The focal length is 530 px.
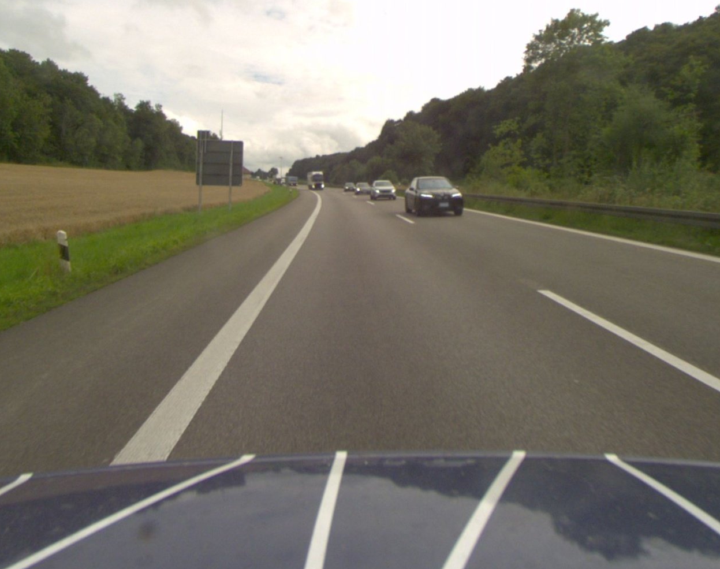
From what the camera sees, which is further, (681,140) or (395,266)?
(681,140)

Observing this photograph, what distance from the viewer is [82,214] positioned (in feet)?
80.5

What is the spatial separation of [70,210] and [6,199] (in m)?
3.99

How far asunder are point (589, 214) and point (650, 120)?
26749mm

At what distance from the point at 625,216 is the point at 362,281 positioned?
8.78 meters

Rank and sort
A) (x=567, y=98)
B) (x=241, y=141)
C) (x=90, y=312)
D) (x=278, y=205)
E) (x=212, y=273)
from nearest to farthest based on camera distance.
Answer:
(x=90, y=312), (x=212, y=273), (x=241, y=141), (x=278, y=205), (x=567, y=98)

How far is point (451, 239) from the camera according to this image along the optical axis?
14.4 m

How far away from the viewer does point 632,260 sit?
34.1 feet

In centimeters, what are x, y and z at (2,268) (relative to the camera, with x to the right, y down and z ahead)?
(-820, -40, 1192)

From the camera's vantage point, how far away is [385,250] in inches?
499

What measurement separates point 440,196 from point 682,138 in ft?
78.2

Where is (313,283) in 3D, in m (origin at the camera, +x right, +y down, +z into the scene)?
(-0.77, -0.07, 8.88)

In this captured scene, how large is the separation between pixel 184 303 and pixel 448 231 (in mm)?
10508

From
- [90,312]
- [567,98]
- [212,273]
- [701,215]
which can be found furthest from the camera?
[567,98]

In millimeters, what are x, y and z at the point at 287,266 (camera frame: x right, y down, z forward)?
(-1467, -404, 10640)

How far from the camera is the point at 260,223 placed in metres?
21.8

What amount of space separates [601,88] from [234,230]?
47927 millimetres

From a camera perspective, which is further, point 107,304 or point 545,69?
point 545,69

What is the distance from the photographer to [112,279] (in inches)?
366

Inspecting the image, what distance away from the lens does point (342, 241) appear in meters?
14.6

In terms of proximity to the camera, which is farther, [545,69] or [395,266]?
[545,69]

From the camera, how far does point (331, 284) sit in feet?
28.7

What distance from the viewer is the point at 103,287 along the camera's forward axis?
875 cm
